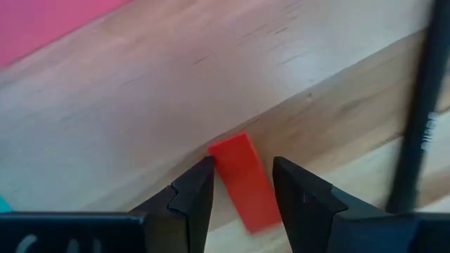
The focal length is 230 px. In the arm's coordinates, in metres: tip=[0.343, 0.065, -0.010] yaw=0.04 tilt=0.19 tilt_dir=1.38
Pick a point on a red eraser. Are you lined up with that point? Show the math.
Red eraser: at (242, 180)
Spot straight below the gripper: (246, 166)
Gap right in the picture ~ -0.002 m
Gap up in the picture ~ -0.007 m
Picture right, in the arm's axes = (cos(yaw), sin(yaw)) = (cos(0.04), sin(0.04)) = (0.999, 0.040)
Picture up, in the arm's axes = (-sin(yaw), cos(yaw)) = (-0.040, 0.999)
Move = gap right * picture right + gap up * picture up = -0.002 * (0.999, 0.040) + (-0.007) * (-0.040, 0.999) = (-0.002, -0.007) m
Goal = tip + move = (0.343, 0.065) + (-0.002, -0.007) = (0.341, 0.058) m
Length of the move = sqrt((-0.002)**2 + (-0.007)**2) = 0.007 m
Lined up (within 0.02 m)? 0.007 < 0.02, so yes
